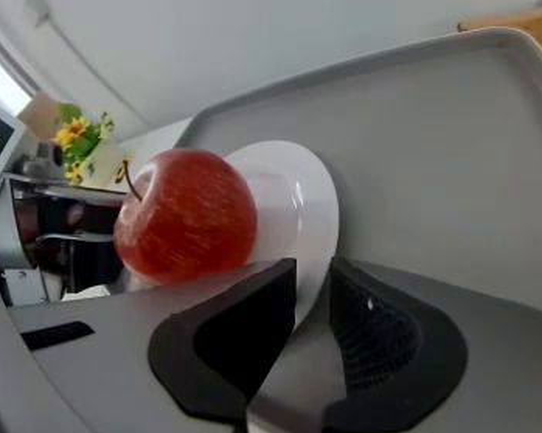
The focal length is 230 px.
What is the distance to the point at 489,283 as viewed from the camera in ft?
0.29

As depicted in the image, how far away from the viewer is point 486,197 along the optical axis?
9.7cm

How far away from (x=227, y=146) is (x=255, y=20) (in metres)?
0.27

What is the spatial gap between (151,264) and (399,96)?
8.15 inches

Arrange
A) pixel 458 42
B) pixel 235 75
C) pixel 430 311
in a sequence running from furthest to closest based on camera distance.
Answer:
pixel 235 75 > pixel 458 42 > pixel 430 311

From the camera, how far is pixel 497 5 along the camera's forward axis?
0.514 ft

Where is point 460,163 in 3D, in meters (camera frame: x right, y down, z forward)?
(0.112, -0.025, 0.111)

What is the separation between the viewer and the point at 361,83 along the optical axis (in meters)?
0.17

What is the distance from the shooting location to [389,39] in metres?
0.28

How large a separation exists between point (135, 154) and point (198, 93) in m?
0.21

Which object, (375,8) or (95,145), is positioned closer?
(375,8)

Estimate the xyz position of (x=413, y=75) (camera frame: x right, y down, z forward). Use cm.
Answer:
(11.6, -11.0, 14.4)

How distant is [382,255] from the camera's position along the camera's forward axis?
12.7 cm

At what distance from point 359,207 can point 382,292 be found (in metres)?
0.08

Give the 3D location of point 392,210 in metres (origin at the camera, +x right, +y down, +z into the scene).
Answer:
(0.072, -0.001, 0.131)

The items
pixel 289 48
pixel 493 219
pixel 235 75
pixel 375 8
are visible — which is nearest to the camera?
pixel 493 219

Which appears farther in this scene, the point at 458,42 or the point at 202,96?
the point at 202,96

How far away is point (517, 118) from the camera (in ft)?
0.29

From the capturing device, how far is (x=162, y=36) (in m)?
0.39

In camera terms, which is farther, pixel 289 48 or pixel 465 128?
pixel 289 48

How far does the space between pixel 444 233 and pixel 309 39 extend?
38.8cm

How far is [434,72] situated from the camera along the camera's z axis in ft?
0.44

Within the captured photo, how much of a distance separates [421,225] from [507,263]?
0.05 metres
